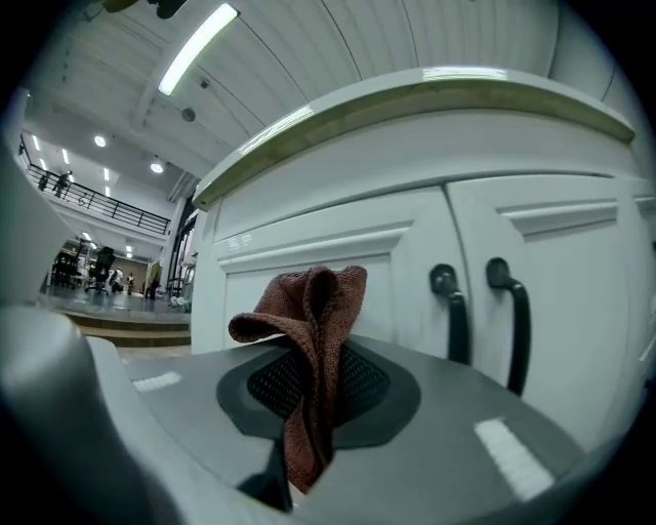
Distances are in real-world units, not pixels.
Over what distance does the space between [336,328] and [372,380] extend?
1.47 inches

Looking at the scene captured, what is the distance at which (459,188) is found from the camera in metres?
0.090

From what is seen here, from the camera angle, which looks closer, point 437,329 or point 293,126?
point 437,329

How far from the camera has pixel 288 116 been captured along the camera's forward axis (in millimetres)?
154

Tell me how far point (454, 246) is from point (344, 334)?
95mm

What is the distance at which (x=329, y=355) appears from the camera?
0.086 m

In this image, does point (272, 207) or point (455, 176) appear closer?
point (455, 176)

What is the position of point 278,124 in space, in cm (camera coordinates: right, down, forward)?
(-6.2, -17.1, 15.7)

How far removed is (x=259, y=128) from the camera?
5.882 ft

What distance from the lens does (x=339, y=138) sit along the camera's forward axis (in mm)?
148

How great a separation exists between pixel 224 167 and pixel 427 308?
30.0 centimetres

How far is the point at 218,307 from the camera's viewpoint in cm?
17.3

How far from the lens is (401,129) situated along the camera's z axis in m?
0.119

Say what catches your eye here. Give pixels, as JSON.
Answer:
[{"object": "lit strip light", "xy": [201, 46]}, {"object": "ceiling", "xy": [411, 42]}]

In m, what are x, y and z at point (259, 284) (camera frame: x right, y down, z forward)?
(-0.071, 0.028, 0.156)

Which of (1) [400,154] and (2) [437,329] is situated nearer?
(2) [437,329]

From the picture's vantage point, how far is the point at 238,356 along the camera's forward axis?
0.199 feet
